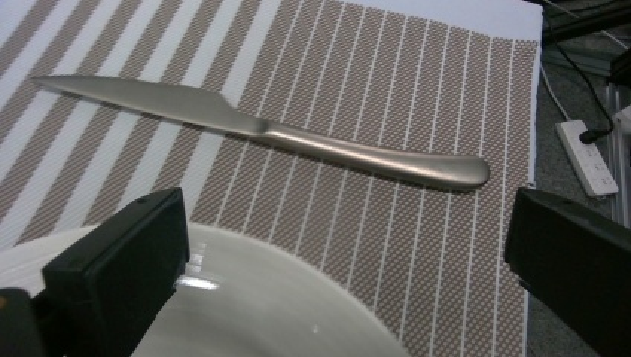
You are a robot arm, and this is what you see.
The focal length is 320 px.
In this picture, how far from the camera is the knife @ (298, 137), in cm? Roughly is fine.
The camera is 16 centimetres from the knife @ (298, 137).
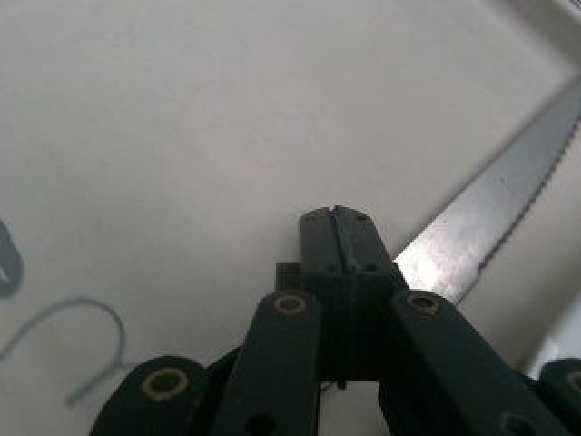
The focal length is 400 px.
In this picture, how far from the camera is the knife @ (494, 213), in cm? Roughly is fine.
The camera is 12 centimetres from the knife @ (494, 213).
